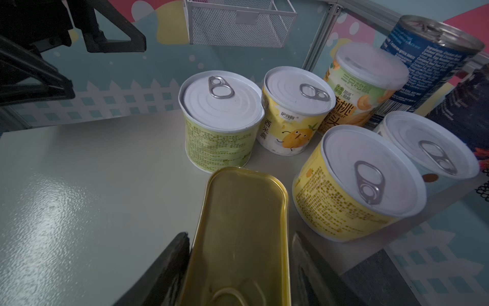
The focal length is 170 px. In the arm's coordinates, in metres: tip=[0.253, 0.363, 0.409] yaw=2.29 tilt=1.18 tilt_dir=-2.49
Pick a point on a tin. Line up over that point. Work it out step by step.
Tin: pixel (246, 212)
Where the gripper would land: (238, 244)
Error right in the picture: about 0.004 m
Error up in the picture: about 0.017 m
Picture right, in the arm's axes = (cos(yaw), sin(yaw)) = (cos(2.29), sin(2.29)) = (-0.659, 0.752)
Picture up, in the arm's axes = (-sin(yaw), cos(yaw)) = (-0.752, -0.659)
Move = error right * picture right + error up * picture up = 0.004 * (-0.659, 0.752) + 0.017 * (-0.752, -0.659) = (-0.015, -0.008) m
Target = tip + move = (0.253, 0.363) + (-0.015, -0.008) = (0.238, 0.355) m
Length of the move = sqrt((-0.015)^2 + (-0.008)^2) = 0.017 m
Lined up before moving (within 0.02 m)? 0.017 < 0.02, so yes
